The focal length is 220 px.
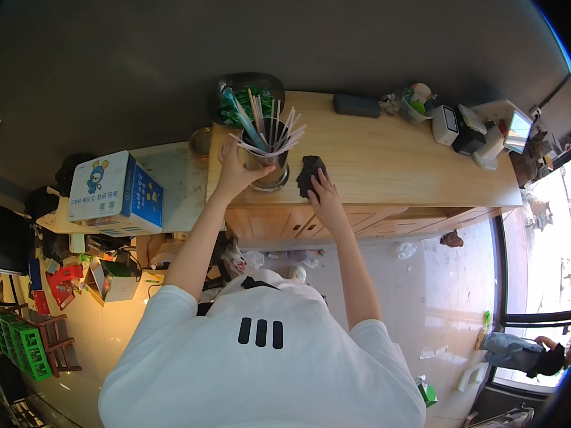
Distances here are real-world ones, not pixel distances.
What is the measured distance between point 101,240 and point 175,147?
3.445 ft

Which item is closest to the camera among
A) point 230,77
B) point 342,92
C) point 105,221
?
point 230,77

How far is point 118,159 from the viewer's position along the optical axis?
521mm

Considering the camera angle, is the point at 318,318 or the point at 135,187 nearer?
the point at 318,318

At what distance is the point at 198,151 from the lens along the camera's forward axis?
2.649 ft

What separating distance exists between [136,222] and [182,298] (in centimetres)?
41.8

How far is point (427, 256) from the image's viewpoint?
5.646 feet

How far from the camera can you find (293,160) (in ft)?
1.945

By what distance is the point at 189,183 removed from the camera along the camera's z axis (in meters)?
0.837

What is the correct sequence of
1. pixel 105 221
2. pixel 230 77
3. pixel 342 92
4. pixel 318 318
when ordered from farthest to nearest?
pixel 105 221 → pixel 342 92 → pixel 230 77 → pixel 318 318

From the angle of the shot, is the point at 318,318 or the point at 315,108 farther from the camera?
the point at 315,108

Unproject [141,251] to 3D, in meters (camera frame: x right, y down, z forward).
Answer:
(-0.899, 0.244, 1.175)

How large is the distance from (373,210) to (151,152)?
37.16 inches

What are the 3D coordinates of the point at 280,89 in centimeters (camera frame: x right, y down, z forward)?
(-0.7, -36.3, 57.7)

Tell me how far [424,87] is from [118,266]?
6.797 feet

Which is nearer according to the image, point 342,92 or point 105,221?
point 342,92

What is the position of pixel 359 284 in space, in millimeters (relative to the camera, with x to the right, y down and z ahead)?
(154, 144, 422)

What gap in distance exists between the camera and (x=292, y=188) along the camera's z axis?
57.7cm

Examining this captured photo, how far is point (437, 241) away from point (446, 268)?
0.306 meters

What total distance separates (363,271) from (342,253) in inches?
2.38

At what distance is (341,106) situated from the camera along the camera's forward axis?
645 mm

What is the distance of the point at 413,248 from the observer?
1652 millimetres

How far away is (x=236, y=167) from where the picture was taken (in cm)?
43.7
